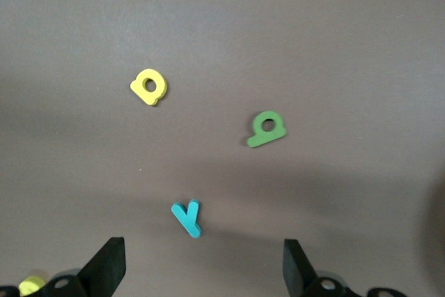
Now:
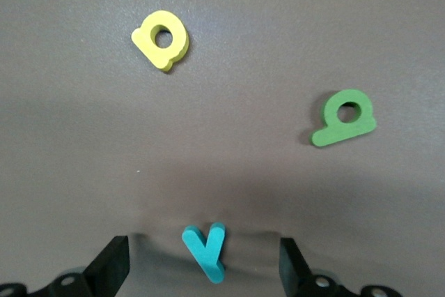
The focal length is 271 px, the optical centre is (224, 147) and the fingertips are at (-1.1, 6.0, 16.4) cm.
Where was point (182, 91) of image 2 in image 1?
[165, 117]
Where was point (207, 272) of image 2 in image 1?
[189, 231]
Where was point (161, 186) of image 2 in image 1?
[156, 178]
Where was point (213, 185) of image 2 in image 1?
[189, 175]
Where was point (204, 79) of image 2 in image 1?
[178, 108]
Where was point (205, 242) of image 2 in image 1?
[186, 212]
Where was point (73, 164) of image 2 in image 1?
[97, 168]
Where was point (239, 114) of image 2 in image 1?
[202, 129]
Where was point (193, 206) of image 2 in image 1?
[177, 189]
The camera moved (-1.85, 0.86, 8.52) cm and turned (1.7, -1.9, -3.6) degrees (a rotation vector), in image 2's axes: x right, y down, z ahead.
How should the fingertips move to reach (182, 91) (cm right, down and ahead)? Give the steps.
Match in image 1: (165, 117)
Lens distortion: small
Without the rotation = (165, 117) rotated by (-1.7, 1.9, 3.6) degrees = (176, 122)
Disparity in y = 122 - 91 = 31 px
Pixels from centre = 122 - 147 = -25 px
Depth = (focal length * move down - pixels from centre * move ahead) / disparity = (271 * 0.86 - (-25) * 8.52) / 31 = (233.06 - (-213)) / 31 = 446.06 / 31 = 14.4 cm
Right of the camera = (x - centre x) * depth / focal length = (182 - 224) * 14.4 / 271 = -2.2 cm
Down from the camera = (y - centre y) * depth / focal length = (91 - 147) * 14.4 / 271 = -3.0 cm
Offset = (right, down, depth) - fingertips = (-2.2, -3.0, 14.4) - (-1.1, 6.0, 16.4) = (-1.1, -9.0, -2.0) cm
Would the fingertips close on that exact spot? no
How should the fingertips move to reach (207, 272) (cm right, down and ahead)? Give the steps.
Match in image 1: (189, 231)
Lens distortion: small
Without the rotation = (189, 231) rotated by (-1.7, 1.9, 3.6) degrees = (192, 237)
Disparity in y = 237 - 272 = -35 px
Pixels from centre = 237 - 147 = 90 px
Depth = (focal length * move down - pixels from centre * move ahead) / disparity = (271 * 0.86 - 90 * 8.52) / (-35) = (233.06 - 766.8) / (-35) = -533.74 / (-35) = 15.2 cm
Right of the camera = (x - centre x) * depth / focal length = (207 - 224) * 15.2 / 271 = -1.0 cm
Down from the camera = (y - centre y) * depth / focal length = (272 - 147) * 15.2 / 271 = 7.0 cm
Offset = (right, down, depth) - fingertips = (-1.0, 7.0, 15.2) - (-1.1, 6.0, 16.4) = (0.1, 1.0, -1.2) cm
Would the fingertips close on that exact spot? maybe
